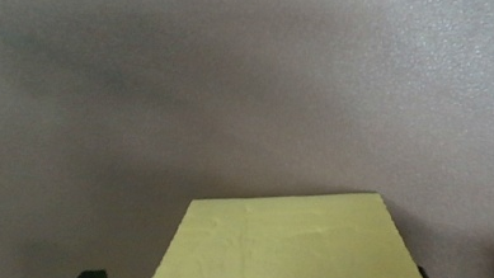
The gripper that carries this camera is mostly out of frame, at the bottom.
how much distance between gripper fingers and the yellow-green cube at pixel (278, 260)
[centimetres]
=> approx. 4.7 cm
